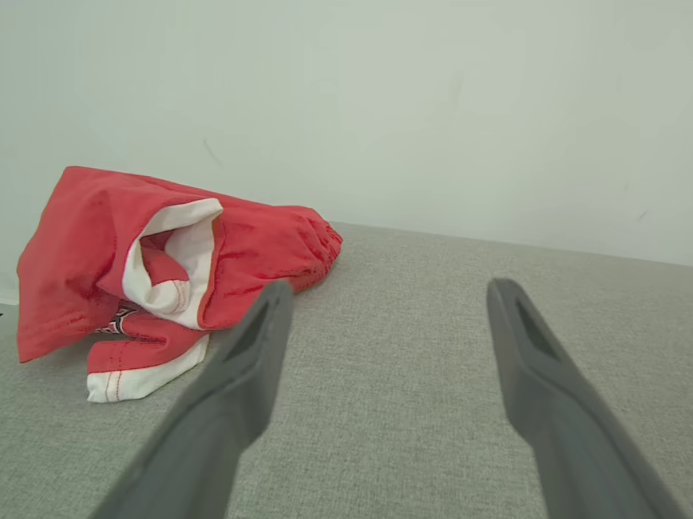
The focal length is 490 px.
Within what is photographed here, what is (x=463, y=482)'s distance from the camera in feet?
0.737

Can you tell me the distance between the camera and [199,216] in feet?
0.988

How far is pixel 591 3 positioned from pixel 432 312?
0.431m

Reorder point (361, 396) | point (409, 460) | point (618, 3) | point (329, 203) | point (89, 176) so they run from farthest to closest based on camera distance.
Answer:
point (329, 203) > point (618, 3) > point (89, 176) > point (361, 396) > point (409, 460)

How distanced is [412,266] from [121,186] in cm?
22.8

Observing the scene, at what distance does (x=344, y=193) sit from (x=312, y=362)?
401 mm

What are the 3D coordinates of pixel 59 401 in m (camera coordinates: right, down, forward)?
(-0.160, 0.080, 0.279)

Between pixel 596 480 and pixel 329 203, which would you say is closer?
pixel 596 480

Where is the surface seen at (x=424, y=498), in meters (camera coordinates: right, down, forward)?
(0.036, 0.112, 0.219)

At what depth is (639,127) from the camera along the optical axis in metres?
0.570

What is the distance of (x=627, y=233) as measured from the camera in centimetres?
62.2

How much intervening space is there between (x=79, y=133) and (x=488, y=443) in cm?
69.1

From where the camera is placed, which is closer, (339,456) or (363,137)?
(339,456)

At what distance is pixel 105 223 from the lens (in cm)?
28.0

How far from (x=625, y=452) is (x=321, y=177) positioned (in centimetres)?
62.2

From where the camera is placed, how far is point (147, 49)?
64.1 cm

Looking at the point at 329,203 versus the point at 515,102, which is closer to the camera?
the point at 515,102

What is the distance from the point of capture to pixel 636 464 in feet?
0.202

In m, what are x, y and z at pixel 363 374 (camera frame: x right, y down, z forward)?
(0.011, 0.069, 0.288)

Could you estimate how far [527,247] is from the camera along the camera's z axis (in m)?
0.474

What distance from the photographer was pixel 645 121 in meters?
0.566

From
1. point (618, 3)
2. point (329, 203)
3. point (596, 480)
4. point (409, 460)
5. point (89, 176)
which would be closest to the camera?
point (596, 480)

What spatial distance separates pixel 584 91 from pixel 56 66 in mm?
674
